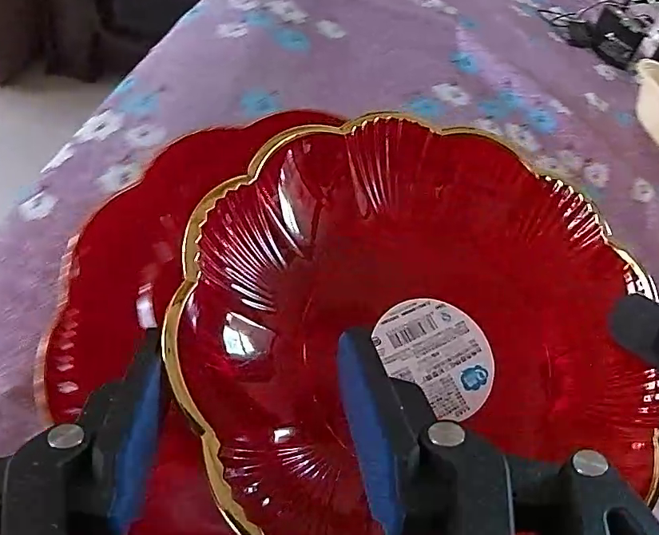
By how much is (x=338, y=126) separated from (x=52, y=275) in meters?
0.126

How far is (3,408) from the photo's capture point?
142 millimetres

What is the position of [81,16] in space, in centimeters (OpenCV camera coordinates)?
(-66.1, -67.8, 108.2)

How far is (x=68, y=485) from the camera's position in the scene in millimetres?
63

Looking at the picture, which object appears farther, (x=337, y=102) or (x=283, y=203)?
(x=337, y=102)

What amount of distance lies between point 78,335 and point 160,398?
0.160 ft

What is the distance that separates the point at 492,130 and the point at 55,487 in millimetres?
323

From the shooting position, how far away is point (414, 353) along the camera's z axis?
154mm

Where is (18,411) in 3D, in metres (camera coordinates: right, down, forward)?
(-0.106, 0.054, 0.143)

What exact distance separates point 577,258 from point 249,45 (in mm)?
225

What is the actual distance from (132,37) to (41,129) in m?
0.354

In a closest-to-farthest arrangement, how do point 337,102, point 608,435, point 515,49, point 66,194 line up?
point 608,435 → point 66,194 → point 337,102 → point 515,49

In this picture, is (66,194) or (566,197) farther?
(66,194)

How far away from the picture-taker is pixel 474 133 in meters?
0.177

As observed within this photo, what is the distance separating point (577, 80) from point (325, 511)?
437mm

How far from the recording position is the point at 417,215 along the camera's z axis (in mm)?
177

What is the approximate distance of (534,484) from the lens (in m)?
0.077

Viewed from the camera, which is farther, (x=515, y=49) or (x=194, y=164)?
(x=515, y=49)

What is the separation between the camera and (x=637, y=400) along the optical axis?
0.146 metres

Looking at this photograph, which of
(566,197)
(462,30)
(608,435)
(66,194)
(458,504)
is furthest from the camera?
(462,30)

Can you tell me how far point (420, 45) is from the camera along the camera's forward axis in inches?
13.72

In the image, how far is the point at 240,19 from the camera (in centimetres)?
29.2

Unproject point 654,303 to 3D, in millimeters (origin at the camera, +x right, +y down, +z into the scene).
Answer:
(113, 15, 142)
